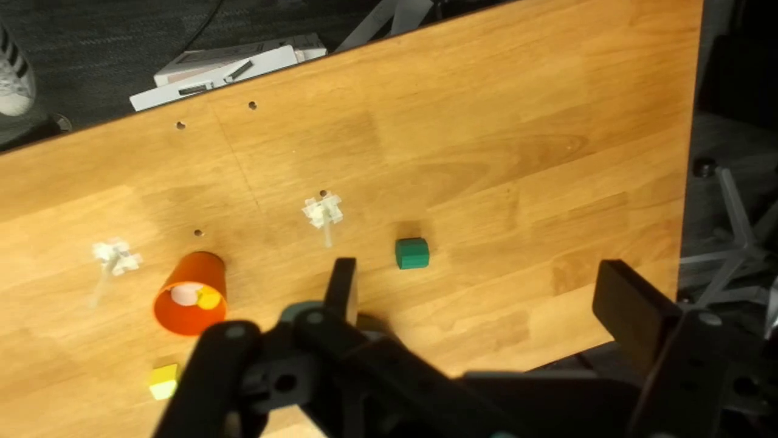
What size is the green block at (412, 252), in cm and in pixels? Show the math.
Real size ~ 4.3 cm
Endpoints: (395, 254), (429, 252)
Size in the image = sqrt((429 - 395)**2 + (254 - 252)**2) = 34 px
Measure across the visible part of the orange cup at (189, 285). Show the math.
Real size ~ 9.7 cm
Endpoints: (189, 253), (189, 335)
Size in the image = 335 - 253 = 82 px
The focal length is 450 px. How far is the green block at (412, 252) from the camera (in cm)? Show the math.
Depth = focal length * real size / size in the image = 450 * 4.3 / 34 = 56.9 cm
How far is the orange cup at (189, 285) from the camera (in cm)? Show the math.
Depth = focal length * real size / size in the image = 450 * 9.7 / 82 = 53.2 cm
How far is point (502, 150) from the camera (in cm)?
57.8
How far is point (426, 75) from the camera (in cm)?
51.5
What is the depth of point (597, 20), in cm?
52.7
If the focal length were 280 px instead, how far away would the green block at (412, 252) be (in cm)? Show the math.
Depth = focal length * real size / size in the image = 280 * 4.3 / 34 = 35.4 cm
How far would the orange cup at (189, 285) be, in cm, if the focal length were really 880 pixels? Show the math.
Depth = focal length * real size / size in the image = 880 * 9.7 / 82 = 104.1 cm
